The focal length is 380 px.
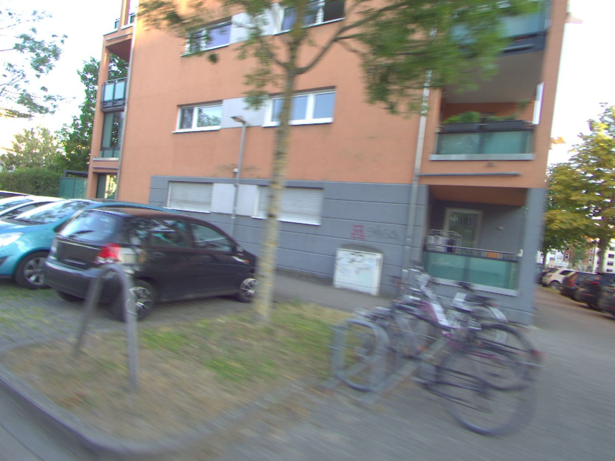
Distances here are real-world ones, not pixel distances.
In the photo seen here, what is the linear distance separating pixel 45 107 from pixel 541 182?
16.3 metres

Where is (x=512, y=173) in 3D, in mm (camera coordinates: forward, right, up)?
(8040, 4353, 1172)

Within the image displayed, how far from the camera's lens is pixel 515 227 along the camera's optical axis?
1077cm

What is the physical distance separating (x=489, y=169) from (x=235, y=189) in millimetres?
7721

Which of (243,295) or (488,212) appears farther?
(488,212)

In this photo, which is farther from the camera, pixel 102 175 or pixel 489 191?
pixel 102 175

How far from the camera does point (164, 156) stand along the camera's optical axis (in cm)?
1482

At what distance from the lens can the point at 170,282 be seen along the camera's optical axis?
5588 mm

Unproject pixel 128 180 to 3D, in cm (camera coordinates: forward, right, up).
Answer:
(1603, -750, 200)

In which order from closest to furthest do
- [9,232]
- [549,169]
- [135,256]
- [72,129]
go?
1. [135,256]
2. [9,232]
3. [549,169]
4. [72,129]

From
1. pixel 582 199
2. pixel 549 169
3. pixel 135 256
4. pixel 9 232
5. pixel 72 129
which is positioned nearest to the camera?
pixel 135 256

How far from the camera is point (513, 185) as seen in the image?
8.12 m

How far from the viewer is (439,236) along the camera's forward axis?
11.5 metres

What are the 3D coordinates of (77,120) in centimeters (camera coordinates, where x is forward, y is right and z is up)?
(2440, -1457, 670)

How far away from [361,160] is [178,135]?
306 inches

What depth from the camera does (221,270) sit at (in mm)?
6353

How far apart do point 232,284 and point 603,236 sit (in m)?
20.1

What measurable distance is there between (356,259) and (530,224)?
3.95m

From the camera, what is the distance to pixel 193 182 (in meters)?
13.9

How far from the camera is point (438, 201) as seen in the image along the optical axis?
1161 cm

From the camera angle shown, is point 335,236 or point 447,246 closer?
point 447,246

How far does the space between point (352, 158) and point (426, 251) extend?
3.08m

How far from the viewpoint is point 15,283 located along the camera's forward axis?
6.56 m
